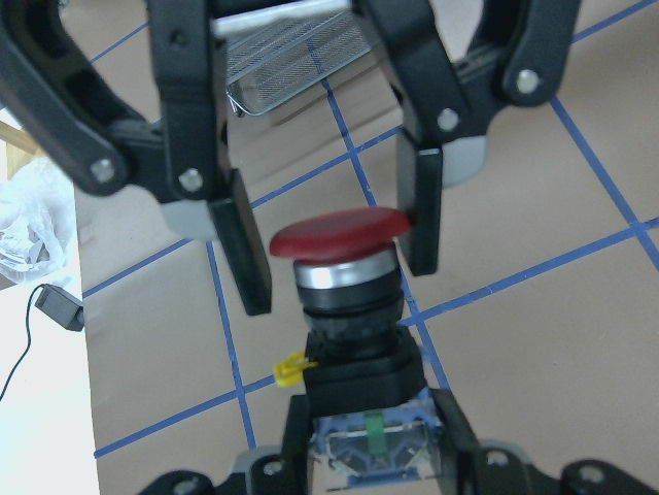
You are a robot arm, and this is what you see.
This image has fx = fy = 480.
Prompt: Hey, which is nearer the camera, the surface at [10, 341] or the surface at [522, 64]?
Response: the surface at [522, 64]

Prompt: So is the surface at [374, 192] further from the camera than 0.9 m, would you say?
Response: no

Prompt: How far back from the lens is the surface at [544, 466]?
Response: 0.446 m

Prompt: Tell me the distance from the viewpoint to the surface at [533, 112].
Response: 0.553 m

